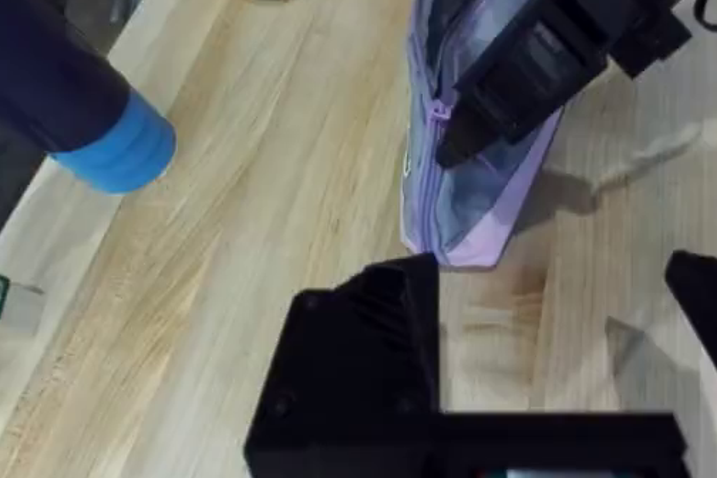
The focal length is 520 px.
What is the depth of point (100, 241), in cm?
38.0
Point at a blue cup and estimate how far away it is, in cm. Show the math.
Location: (115, 137)
Opposite edges: (23, 134), (90, 49)
Apparent span = sqrt((90 - 23)^2 + (134 - 49)^2) = 108 px
True span: about 6.8 cm
Depth = focal length * true span / apparent span = 520 * 6.8 / 108 = 32.7 cm
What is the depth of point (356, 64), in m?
0.423
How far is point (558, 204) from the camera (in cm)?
34.9
